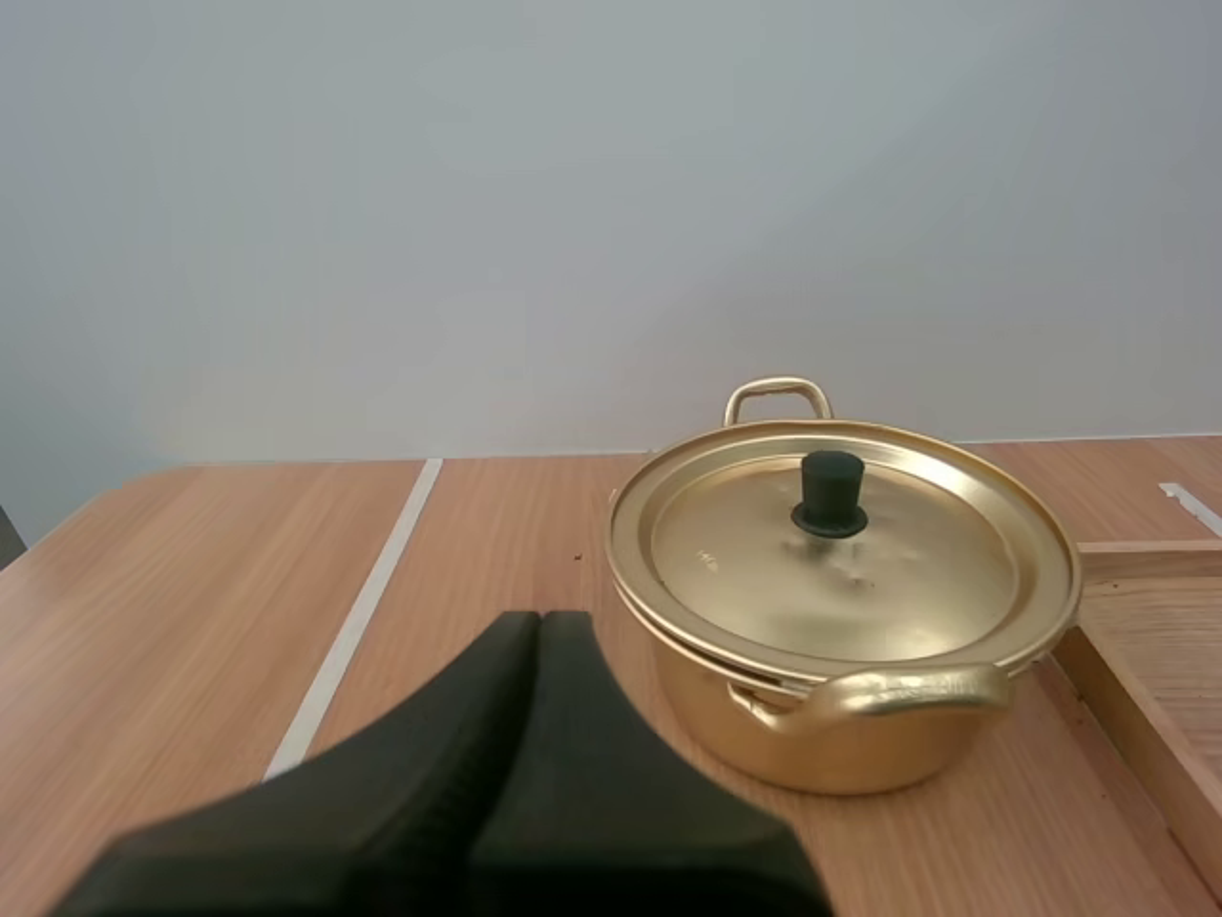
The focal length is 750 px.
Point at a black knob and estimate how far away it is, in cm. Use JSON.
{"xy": [831, 490], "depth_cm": 26.5}
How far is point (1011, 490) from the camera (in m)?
0.30
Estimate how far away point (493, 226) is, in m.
0.43
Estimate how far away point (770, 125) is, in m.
0.39
